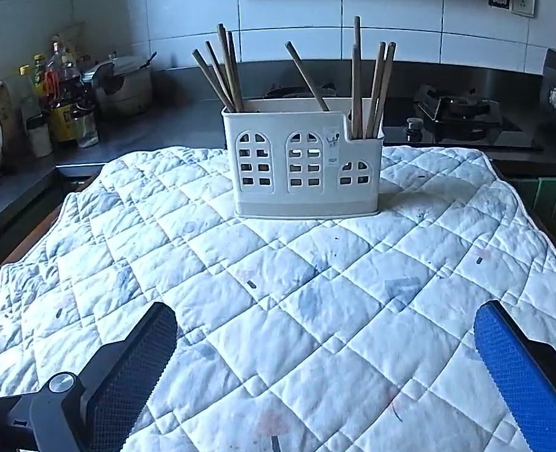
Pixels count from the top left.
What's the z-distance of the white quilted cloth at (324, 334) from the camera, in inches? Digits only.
12.6
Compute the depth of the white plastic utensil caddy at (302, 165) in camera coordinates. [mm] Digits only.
443
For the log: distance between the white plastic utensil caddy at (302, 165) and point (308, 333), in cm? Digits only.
20.8
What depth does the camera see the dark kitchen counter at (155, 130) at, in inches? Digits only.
37.0
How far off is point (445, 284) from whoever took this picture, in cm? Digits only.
35.3
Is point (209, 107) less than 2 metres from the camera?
Yes
